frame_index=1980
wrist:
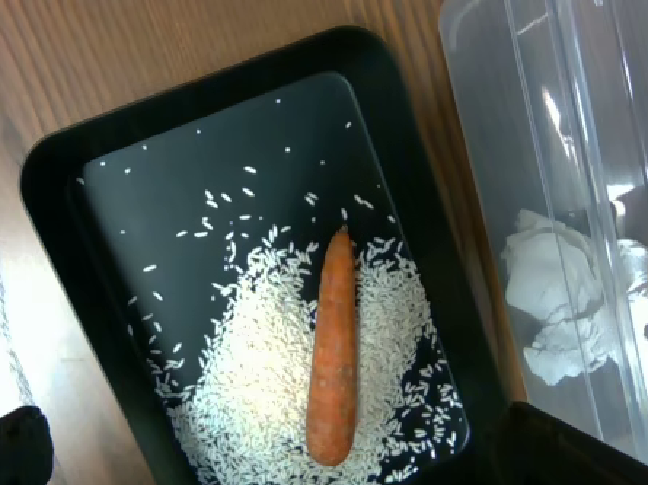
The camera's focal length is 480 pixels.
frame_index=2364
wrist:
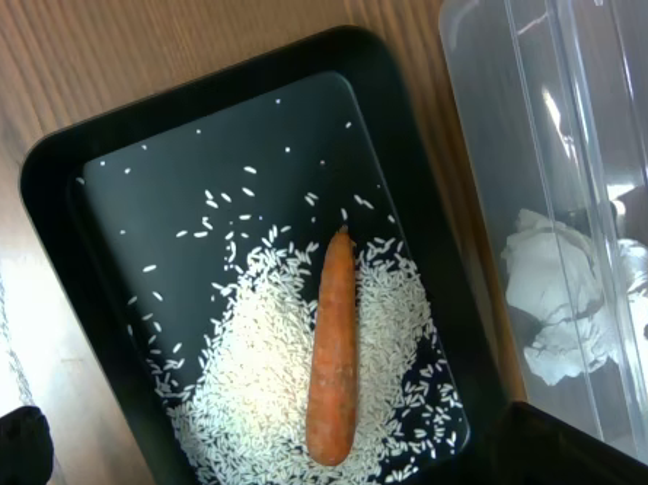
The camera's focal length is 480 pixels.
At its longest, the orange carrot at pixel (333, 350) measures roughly five inches.
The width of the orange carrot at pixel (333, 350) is one inch.
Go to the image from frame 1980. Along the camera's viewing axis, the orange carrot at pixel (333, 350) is ten inches out.
